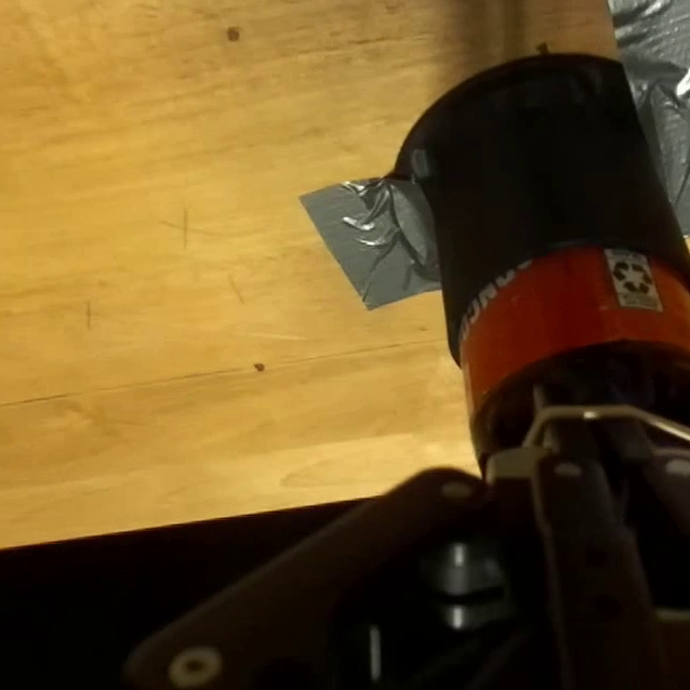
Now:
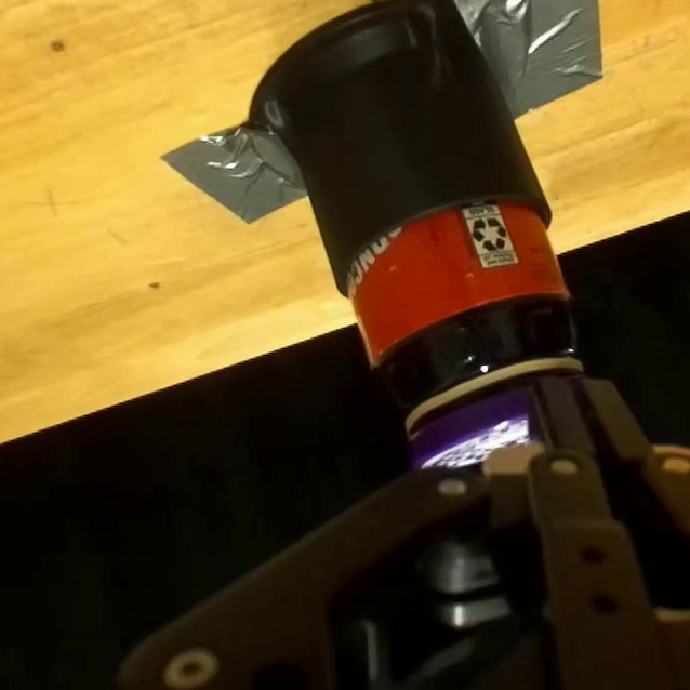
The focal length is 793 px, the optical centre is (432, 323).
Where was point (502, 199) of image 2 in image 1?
[651, 250]
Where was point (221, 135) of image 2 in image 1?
[363, 184]
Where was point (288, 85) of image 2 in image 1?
[439, 131]
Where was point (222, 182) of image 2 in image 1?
[352, 246]
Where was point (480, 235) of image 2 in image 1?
[622, 275]
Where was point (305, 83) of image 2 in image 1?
[457, 128]
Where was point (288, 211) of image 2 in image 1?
[411, 305]
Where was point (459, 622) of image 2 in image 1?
moved
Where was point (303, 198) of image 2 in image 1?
[429, 289]
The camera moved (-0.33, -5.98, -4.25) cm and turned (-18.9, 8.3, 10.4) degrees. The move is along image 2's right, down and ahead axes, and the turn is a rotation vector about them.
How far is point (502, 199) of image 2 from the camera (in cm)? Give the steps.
In image 1: (651, 250)
Lens distortion: small
Without the rotation = (651, 250) rotated by (18.9, -8.3, -10.4) degrees = (503, -57)
Shift in y = -57 − 199 = -256 px
Pixels from centre = -57 − 323 = -380 px
Depth = (focal length × move down − pixels from centre × move ahead) / shift = (793 × (-5.98) − (-380) × (-4.25)) / (-256) = (-4742.14 − 1615) / (-256) = -6357.14 / (-256) = 24.8 cm
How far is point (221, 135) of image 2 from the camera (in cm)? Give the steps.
In image 1: (363, 184)
Lens distortion: small
Without the rotation = (363, 184) rotated by (18.9, -8.3, -10.4) degrees = (174, -92)
Shift in y = -92 − 135 = -227 px
Pixels from centre = -92 − 323 = -415 px
Depth = (focal length × move down − pixels from centre × move ahead) / shift = (793 × (-5.98) − (-415) × (-4.25)) / (-227) = (-4742.14 − 1763.75) / (-227) = -6505.89 / (-227) = 28.7 cm
